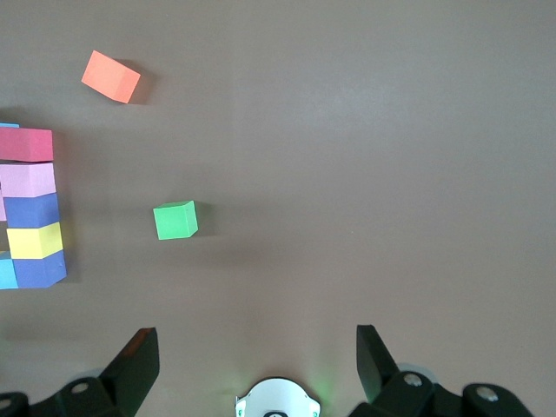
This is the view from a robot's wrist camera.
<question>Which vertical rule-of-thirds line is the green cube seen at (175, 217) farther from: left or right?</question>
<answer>Right.</answer>
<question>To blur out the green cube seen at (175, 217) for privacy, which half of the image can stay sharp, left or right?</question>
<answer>Right.</answer>
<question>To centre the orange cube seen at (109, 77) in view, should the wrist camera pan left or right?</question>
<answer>Left.</answer>
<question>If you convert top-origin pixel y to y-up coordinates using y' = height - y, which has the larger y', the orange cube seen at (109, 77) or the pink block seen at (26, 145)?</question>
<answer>The orange cube.</answer>
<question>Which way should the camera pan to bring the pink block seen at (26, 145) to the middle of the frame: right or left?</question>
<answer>Left.</answer>
